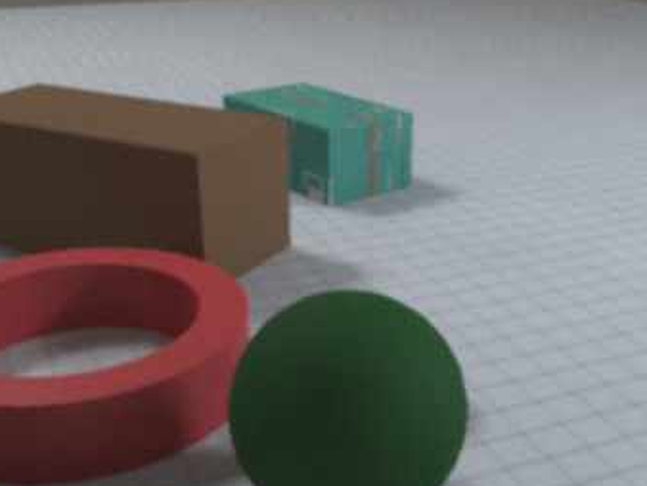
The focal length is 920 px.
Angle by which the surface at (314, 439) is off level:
74°
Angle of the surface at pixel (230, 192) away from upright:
0°
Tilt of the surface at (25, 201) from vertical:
0°
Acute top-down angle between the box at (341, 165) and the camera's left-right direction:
53°
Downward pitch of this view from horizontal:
22°
